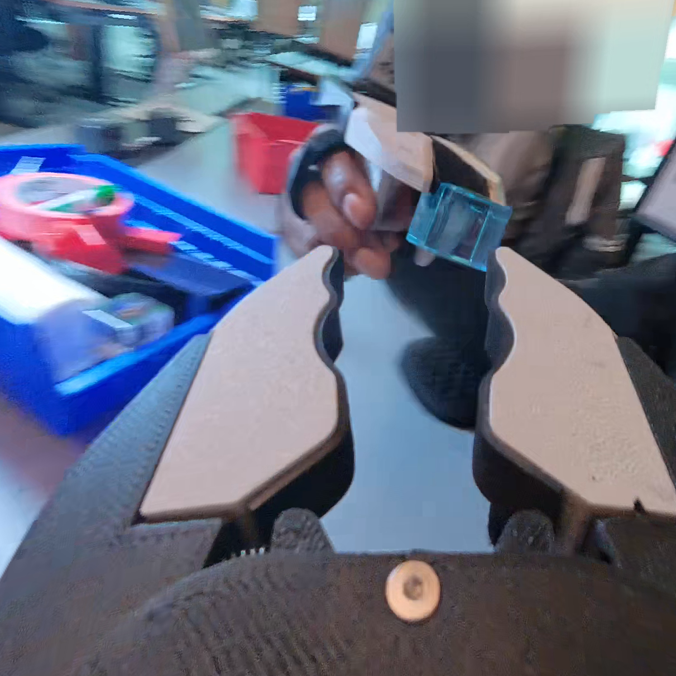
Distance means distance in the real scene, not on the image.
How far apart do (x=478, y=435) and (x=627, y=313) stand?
384 mm

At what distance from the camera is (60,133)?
2.769ft

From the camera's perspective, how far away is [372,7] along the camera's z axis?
2.147 meters

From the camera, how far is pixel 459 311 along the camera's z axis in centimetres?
49.3

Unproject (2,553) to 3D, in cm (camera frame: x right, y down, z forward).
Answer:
(-17.3, 11.0, 29.4)

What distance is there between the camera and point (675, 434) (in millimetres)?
66

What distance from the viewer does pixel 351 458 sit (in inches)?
3.31

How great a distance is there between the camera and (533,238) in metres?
1.073

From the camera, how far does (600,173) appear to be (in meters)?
0.942

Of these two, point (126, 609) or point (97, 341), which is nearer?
point (126, 609)

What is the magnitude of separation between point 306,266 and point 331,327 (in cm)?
2.1

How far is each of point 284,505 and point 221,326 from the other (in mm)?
43

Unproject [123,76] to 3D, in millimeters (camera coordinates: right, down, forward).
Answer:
(-2067, -2636, 4612)

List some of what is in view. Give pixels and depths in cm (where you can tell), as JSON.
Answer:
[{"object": "blue bin", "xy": [159, 362]}, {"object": "cube", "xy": [459, 229], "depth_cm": 14.6}]

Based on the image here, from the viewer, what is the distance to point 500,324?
93 mm

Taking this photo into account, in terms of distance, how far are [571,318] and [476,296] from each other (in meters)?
0.408
